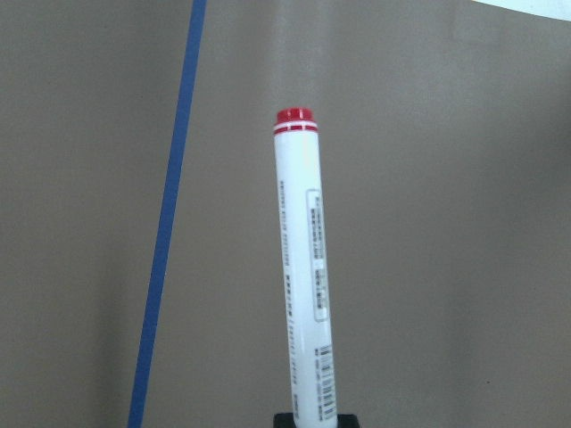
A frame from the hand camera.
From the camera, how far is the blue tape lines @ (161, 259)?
30.8 cm.
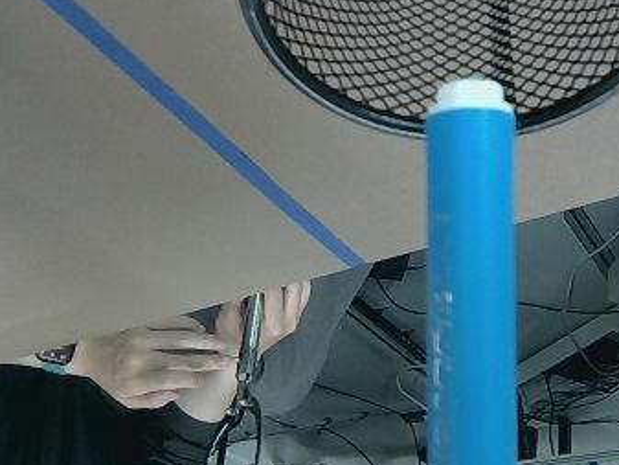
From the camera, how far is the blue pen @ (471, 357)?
12.9 cm.
